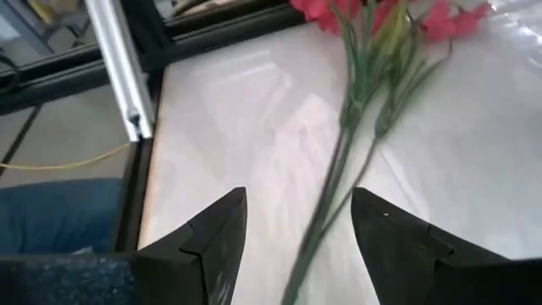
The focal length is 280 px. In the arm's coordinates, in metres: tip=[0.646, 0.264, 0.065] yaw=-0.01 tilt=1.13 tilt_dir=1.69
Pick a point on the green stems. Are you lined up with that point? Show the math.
Green stems: pixel (326, 199)
Spot straight below the gripper: (318, 248)
Error right in the picture: about 0.008 m
Error up in the picture: about 0.028 m
Picture right, in the arm's axes = (cos(yaw), sin(yaw)) = (cos(-0.01), sin(-0.01)) = (1.000, -0.010)
Picture up, in the arm's axes = (-sin(yaw), cos(yaw)) = (0.010, 1.000)
Move = error right * picture right + error up * picture up = 0.008 * (1.000, -0.010) + 0.028 * (0.010, 1.000) = (0.008, 0.028) m
Goal = tip + move = (0.646, 0.264) + (0.008, 0.028) = (0.654, 0.292) m
Distance to move = sqrt(0.008^2 + 0.028^2) = 0.029 m
Lined up (within 0.02 m)? 0.029 >= 0.02, so no
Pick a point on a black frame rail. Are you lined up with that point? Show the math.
Black frame rail: pixel (85, 78)
Spot straight below the gripper: (318, 248)
Error right in the picture: about -0.236 m
Error up in the picture: about 0.212 m
Picture right, in the arm's axes = (cos(yaw), sin(yaw)) = (cos(-0.01), sin(-0.01)) = (1.000, -0.010)
Picture up, in the arm's axes = (-sin(yaw), cos(yaw)) = (0.010, 1.000)
Move = error right * picture right + error up * picture up = -0.236 * (1.000, -0.010) + 0.212 * (0.010, 1.000) = (-0.234, 0.214) m
Goal = tip + move = (0.646, 0.264) + (-0.234, 0.214) = (0.412, 0.478) m
Distance to move = sqrt((-0.234)^2 + 0.214^2) = 0.317 m
Lined up (within 0.02 m)? 0.317 >= 0.02, so no
